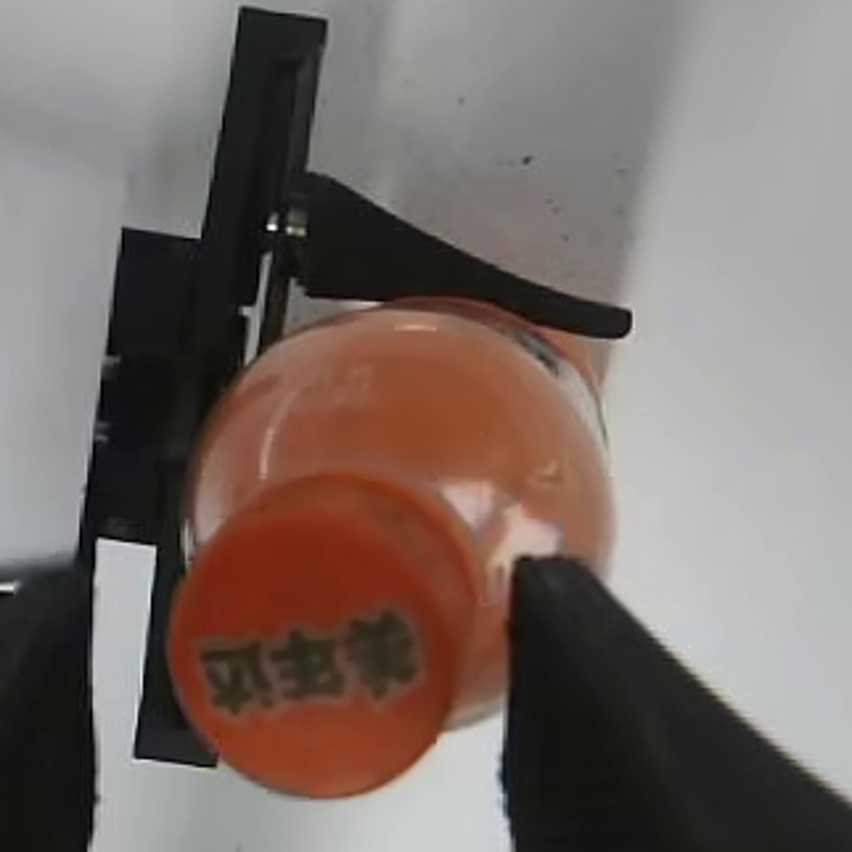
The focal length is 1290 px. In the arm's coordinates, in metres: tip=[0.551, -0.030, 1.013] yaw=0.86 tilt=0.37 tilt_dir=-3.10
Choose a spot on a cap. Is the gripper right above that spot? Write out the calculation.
Cap: pixel (316, 652)
Going straight down, the gripper lands at: (302, 659)
Error right in the image ≈ 0.002 m
Error up in the image ≈ 0.001 m
Image right, in the arm's axes = (cos(yaw), sin(yaw)) = (cos(0.86), sin(0.86)) = (0.652, 0.758)
Image up, in the arm's axes = (-sin(yaw), cos(yaw)) = (-0.758, 0.652)
Move = error right × image right + error up × image up = 0.002 × (0.652, 0.758) + 0.001 × (-0.758, 0.652) = (0.001, 0.002) m
Target = tip + move = (0.551, -0.030) + (0.001, 0.002) = (0.552, -0.028) m
Distance to move = √(0.001² + 0.002²) = 0.002 m
Lined up (within 0.02 m)? 0.002 < 0.02, so yes
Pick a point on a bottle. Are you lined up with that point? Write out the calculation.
Bottle: pixel (496, 422)
Going straight down, the gripper lands at: (302, 659)
Error right in the image ≈ 0.014 m
Error up in the image ≈ 0.016 m
Image right, in the arm's axes = (cos(yaw), sin(yaw)) = (cos(0.86), sin(0.86)) = (0.652, 0.758)
Image up, in the arm's axes = (-sin(yaw), cos(yaw)) = (-0.758, 0.652)
Move = error right × image right + error up × image up = 0.014 × (0.652, 0.758) + 0.016 × (-0.758, 0.652) = (-0.003, 0.021) m
Target = tip + move = (0.551, -0.030) + (-0.003, 0.021) = (0.548, -0.009) m
Distance to move = √((-0.003)² + 0.021²) = 0.021 m
Lined up (within 0.02 m)? 0.021 ≥ 0.02, so no
